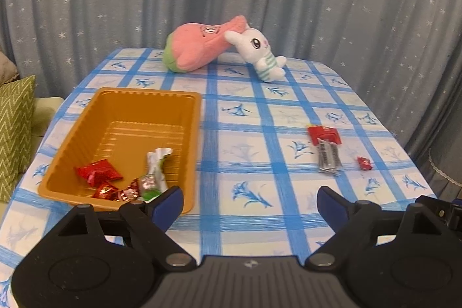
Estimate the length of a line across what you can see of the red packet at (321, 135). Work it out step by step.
True size ~ 6.4 cm
Endpoints: (309, 136), (339, 134)
Size in pixels = sqrt((339 - 309)**2 + (136 - 134)**2) = 30 px
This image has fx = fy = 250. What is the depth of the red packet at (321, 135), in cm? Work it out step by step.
Distance = focal length * true size / size in pixels = 250 * 6.4 / 30 = 53.3 cm
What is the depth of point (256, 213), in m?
0.339
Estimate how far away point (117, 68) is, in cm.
62.4
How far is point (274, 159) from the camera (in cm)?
43.7
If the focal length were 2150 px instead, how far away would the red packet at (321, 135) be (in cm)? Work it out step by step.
Distance = focal length * true size / size in pixels = 2150 * 6.4 / 30 = 458.7 cm
